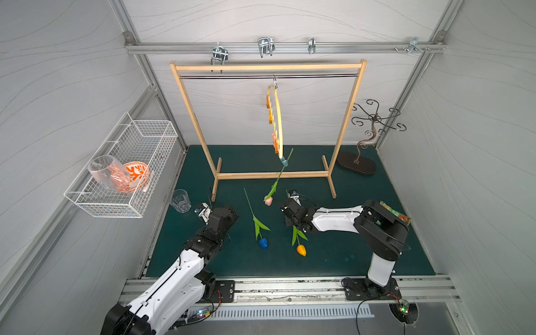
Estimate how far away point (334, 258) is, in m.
0.830
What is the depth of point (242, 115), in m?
1.110
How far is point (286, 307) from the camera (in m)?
0.725
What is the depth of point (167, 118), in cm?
108.5
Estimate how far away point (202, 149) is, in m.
0.895
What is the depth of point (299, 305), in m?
0.728
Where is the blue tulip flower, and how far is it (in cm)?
(264, 243), 83.9 cm
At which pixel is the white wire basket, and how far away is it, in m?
(143, 148), 0.789 m
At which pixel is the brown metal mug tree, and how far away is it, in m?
(347, 160), 1.145 m
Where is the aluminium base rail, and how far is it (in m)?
(264, 292), 0.762 m
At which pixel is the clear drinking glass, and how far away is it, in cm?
(181, 201), 98.8 cm
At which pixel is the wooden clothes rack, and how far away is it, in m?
(327, 174), 1.081 m
